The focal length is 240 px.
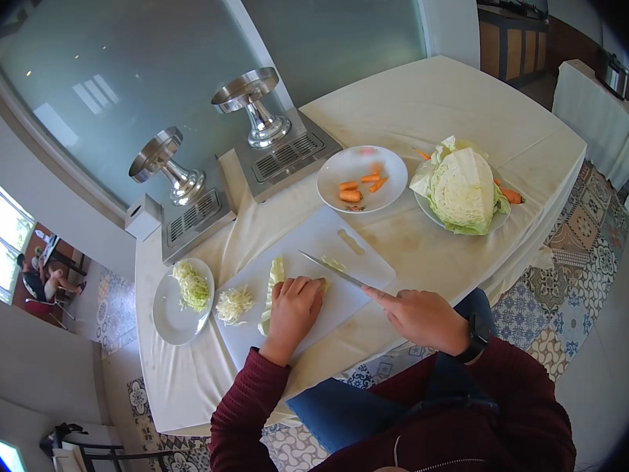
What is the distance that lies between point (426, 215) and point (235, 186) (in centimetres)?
51.7

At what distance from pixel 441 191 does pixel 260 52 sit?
792mm

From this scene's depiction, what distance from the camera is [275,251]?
20.22 inches

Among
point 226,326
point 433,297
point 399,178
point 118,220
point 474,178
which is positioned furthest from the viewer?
point 118,220

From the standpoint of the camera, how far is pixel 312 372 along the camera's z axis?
373 mm

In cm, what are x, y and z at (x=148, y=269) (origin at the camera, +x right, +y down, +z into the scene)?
(-56.1, 10.9, 67.2)

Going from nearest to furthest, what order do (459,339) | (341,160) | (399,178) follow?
(459,339) < (399,178) < (341,160)

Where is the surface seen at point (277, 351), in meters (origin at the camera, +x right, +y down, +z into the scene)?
(-0.057, 0.182, 0.348)

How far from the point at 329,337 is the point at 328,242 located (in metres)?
0.188

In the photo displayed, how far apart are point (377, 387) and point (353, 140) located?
67.0 cm

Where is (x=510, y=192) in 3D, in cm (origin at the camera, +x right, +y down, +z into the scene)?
(40.2, -9.1, 36.8)

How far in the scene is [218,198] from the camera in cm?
63.0

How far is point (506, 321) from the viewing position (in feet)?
2.715

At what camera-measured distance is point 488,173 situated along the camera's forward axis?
36.9 cm

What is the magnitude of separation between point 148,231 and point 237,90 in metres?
0.575

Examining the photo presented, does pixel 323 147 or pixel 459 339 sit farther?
pixel 323 147

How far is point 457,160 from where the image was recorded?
1.180ft

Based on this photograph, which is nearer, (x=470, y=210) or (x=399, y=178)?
(x=470, y=210)

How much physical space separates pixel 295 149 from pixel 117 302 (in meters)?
2.416

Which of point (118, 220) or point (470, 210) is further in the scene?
point (118, 220)

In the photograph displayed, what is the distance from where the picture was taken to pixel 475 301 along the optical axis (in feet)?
1.692

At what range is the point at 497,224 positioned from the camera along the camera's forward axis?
37.5cm

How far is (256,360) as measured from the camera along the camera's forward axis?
1.141ft
